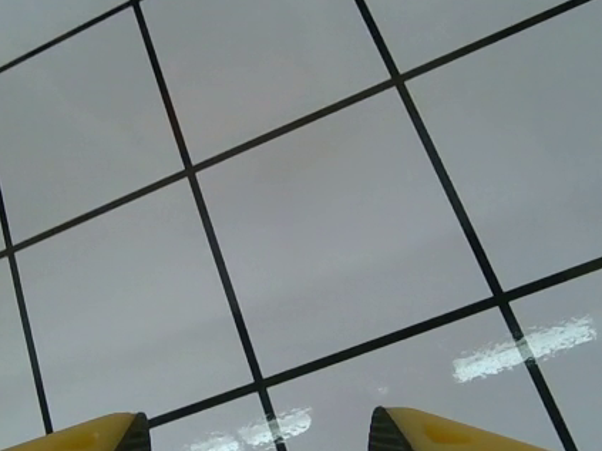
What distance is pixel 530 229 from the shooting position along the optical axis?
225 mm

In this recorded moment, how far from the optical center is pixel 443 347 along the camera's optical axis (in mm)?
221

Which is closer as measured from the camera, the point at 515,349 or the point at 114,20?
the point at 515,349

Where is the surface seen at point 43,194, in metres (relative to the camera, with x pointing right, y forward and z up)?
(-0.127, 0.267, 0.016)

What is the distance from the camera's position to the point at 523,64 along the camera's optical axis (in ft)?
0.78

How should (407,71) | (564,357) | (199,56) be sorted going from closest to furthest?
1. (564,357)
2. (407,71)
3. (199,56)

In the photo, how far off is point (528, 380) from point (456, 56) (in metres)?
0.13

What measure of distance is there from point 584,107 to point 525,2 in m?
0.05

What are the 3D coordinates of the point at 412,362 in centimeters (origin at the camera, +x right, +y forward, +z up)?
(4.3, 22.1, -5.3)

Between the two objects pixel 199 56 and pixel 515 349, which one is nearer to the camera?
pixel 515 349

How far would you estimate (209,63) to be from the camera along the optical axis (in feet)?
0.87

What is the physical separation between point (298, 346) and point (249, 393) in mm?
28

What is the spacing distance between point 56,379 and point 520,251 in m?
0.20

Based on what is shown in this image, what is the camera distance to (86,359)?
0.24 metres

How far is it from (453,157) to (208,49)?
12.5cm

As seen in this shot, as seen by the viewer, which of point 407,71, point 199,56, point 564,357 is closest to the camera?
point 564,357

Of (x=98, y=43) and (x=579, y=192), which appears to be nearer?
(x=579, y=192)

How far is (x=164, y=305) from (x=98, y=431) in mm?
169

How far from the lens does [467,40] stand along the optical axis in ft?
0.81

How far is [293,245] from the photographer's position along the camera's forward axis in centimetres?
24.0

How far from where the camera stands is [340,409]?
0.729 ft

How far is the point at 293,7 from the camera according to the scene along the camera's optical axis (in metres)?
0.26

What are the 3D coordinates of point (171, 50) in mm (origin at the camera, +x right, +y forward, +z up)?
(-64, 271, 86)
